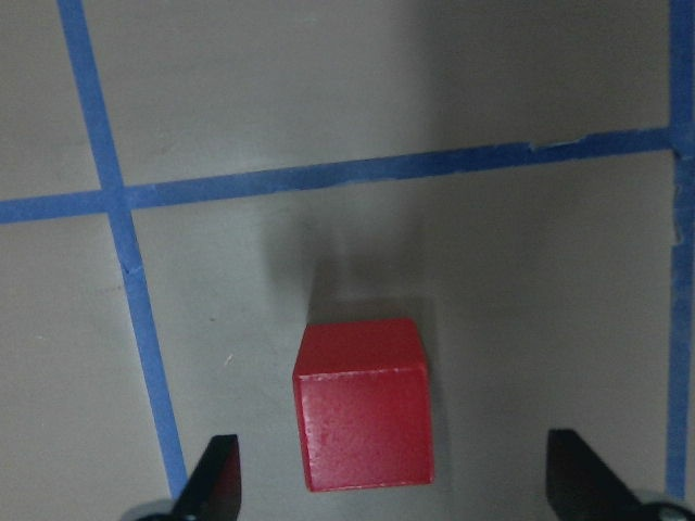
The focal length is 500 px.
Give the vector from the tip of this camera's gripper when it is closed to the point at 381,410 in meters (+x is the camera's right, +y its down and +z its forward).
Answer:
(-0.001, -0.004, 0.021)

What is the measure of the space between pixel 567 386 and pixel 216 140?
0.622 feet

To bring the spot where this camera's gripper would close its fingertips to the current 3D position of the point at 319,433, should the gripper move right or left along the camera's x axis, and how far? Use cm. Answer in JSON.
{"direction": "left", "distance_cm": 2.4}

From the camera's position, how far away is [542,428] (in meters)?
0.24

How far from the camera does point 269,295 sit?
0.22 metres

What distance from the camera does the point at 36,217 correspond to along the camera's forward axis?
0.708 feet

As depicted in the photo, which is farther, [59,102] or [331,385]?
[59,102]

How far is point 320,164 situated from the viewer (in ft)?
0.69

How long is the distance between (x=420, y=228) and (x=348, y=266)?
3.5cm

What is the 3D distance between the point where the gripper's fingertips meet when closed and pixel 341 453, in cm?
3.2

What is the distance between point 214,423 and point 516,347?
0.14 meters

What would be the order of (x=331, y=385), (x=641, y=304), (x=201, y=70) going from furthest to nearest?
1. (x=641, y=304)
2. (x=201, y=70)
3. (x=331, y=385)

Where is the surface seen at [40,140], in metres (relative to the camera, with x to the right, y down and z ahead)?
(-0.128, -0.051, 0.208)

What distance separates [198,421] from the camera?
238 mm

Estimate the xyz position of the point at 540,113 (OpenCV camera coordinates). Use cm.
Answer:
(7.6, -6.0, 20.3)

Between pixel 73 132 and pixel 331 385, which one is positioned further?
pixel 73 132

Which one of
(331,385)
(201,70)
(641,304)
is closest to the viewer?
(331,385)

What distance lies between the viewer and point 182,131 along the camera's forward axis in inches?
8.13

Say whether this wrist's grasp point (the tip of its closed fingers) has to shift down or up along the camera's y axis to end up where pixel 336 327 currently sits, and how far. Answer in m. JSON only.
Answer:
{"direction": "up", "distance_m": 0.029}

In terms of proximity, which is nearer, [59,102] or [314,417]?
[314,417]

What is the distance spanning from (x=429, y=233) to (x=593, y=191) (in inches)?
2.75

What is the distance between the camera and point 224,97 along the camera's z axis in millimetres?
203

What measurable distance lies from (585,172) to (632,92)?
35mm

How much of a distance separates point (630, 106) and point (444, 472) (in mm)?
182

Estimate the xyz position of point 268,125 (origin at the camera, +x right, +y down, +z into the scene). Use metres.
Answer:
(-0.033, -0.056, 0.206)

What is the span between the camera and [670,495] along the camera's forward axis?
0.801ft

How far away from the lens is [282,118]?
0.20 m
